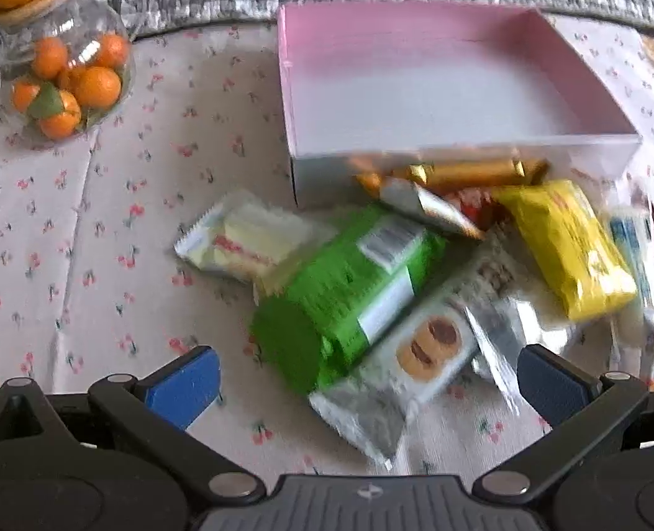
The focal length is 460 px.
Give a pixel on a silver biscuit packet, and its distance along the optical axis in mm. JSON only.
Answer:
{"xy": [416, 366], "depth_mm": 210}

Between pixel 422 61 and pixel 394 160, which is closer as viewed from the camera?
pixel 394 160

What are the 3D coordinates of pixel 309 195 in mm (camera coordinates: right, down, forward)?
(-11, -43, 282)

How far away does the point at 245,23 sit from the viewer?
1.339 feet

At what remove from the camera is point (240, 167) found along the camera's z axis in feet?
1.05

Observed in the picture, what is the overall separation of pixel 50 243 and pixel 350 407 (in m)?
0.24

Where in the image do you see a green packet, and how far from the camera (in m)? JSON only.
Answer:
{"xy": [354, 298], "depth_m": 0.216}

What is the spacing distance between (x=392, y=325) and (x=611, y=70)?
1.255 feet

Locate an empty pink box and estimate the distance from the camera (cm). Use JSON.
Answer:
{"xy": [453, 93], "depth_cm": 35.6}

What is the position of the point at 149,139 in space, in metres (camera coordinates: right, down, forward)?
(-0.144, -0.099, 0.342)

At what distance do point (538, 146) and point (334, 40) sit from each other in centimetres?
22.3

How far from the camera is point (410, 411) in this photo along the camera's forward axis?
204mm

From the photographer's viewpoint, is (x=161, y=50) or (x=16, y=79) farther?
(x=161, y=50)

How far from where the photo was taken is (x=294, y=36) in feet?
1.25

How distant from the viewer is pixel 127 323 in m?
0.26

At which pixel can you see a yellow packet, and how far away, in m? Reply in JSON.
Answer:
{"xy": [571, 248], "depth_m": 0.204}

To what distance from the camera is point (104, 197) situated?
12.28 inches

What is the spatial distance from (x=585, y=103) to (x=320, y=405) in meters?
0.32

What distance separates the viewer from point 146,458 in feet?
0.24

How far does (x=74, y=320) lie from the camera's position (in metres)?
0.26

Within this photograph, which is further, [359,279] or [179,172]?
[179,172]
